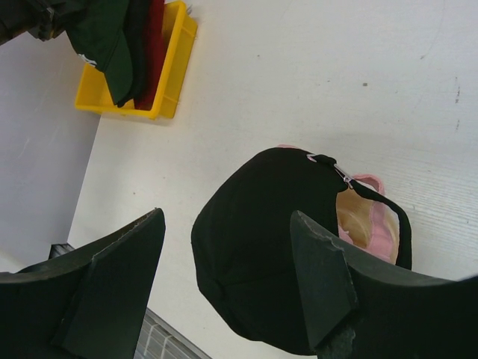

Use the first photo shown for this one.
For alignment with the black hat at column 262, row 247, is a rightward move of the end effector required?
Yes

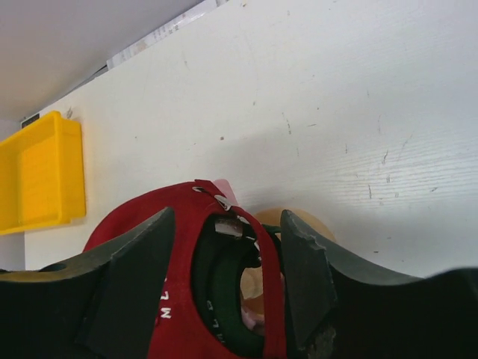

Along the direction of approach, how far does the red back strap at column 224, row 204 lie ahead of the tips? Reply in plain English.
Approx. 38 millimeters.

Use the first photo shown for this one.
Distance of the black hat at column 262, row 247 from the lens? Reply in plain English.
I'd estimate 198 millimeters.

